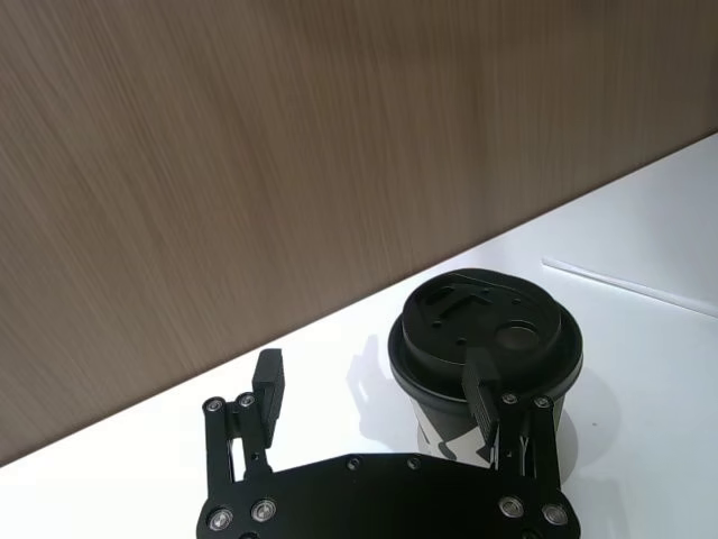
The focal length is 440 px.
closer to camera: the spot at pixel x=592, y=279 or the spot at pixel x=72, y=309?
spot at pixel x=72, y=309

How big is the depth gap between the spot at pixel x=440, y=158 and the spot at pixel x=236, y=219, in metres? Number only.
0.064

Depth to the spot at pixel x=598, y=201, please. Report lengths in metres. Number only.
0.503

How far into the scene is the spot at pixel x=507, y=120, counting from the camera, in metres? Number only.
0.429

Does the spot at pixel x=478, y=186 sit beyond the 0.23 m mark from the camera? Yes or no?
Yes.

